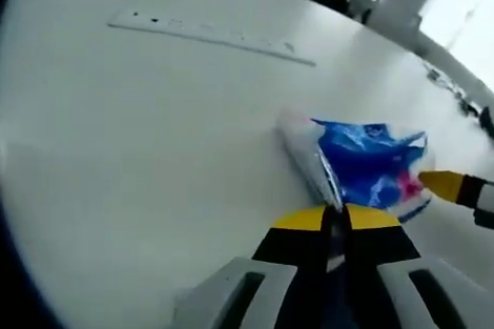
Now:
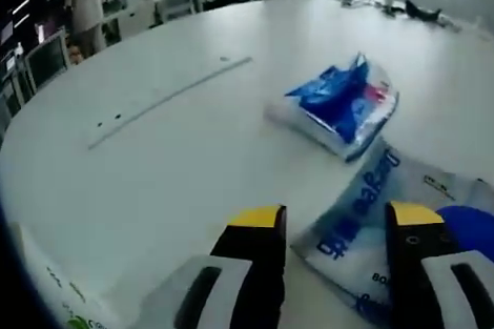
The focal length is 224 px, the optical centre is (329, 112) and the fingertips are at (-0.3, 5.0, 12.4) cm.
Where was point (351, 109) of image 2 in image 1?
[373, 183]
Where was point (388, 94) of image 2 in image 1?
[420, 194]
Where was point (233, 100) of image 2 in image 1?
[264, 89]
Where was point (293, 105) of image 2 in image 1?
[311, 133]
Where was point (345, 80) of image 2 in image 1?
[386, 145]
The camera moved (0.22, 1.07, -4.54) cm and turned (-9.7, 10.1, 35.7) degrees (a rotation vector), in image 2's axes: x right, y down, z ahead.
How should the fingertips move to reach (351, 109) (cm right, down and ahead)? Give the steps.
Same point in image 1: (373, 183)
Lens distortion: too large to triangulate
Depth ≈ 23.1 cm
Right of the camera = (x − centre x) × depth / focal length = (351 − 329) × 23.1 / 224 = 2.3 cm
Down from the camera = (y − centre y) × depth / focal length = (109 − 112) × 23.1 / 224 = -0.3 cm
Offset = (right, down, depth) − fingertips = (2.3, -0.3, 23.1) − (-0.3, 5.0, 12.4) = (2.6, -5.3, 10.7) cm
Between the fingers? no
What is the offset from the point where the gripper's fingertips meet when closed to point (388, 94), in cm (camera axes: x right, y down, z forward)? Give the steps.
Same point in image 1: (420, 194)
Lens distortion: too large to triangulate
Depth ≈ 27.4 cm
Right of the camera ≈ 7.4 cm
Down from the camera ≈ -2.3 cm
Offset = (right, down, depth) − fingertips = (7.4, -2.3, 27.4) − (-0.3, 5.0, 12.4) = (7.7, -7.3, 15.0) cm
Between the fingers? no
